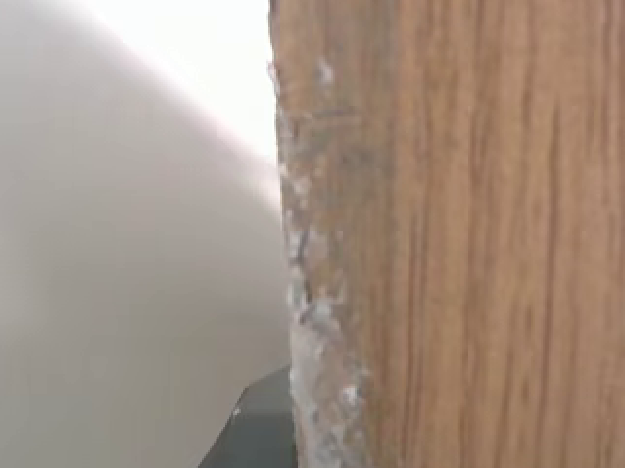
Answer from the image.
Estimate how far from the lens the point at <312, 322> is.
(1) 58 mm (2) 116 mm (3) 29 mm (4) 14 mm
1
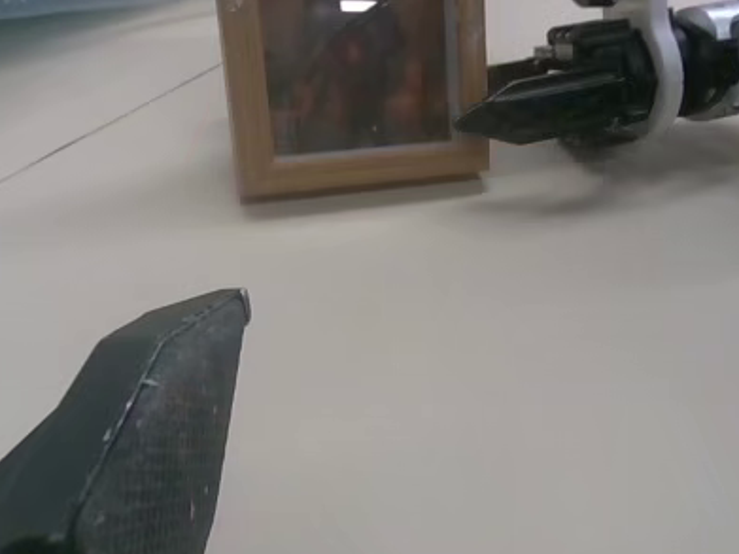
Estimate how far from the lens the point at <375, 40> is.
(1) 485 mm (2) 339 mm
2
